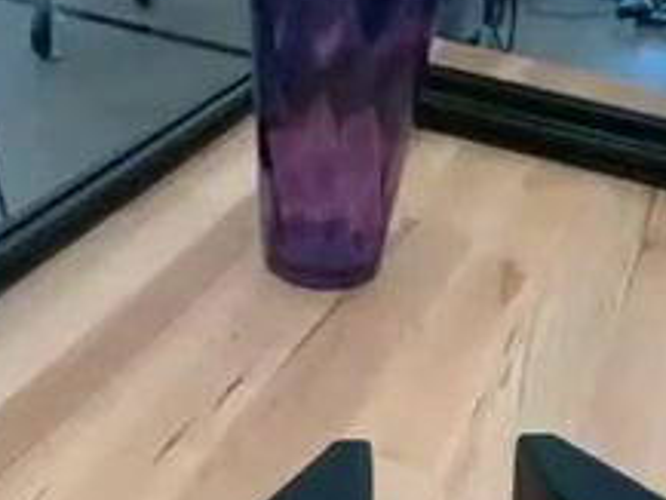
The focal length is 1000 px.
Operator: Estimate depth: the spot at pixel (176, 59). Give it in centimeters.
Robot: About 298.2 centimeters.
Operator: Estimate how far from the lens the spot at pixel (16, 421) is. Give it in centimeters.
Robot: About 40.0 centimeters.
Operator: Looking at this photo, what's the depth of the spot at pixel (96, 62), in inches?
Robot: About 114.4 inches.
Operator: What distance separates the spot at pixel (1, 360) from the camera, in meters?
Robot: About 0.433 meters.
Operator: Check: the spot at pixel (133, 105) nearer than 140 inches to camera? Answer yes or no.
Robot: Yes.
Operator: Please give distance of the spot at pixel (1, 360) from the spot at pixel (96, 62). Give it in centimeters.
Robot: About 259.4 centimeters.
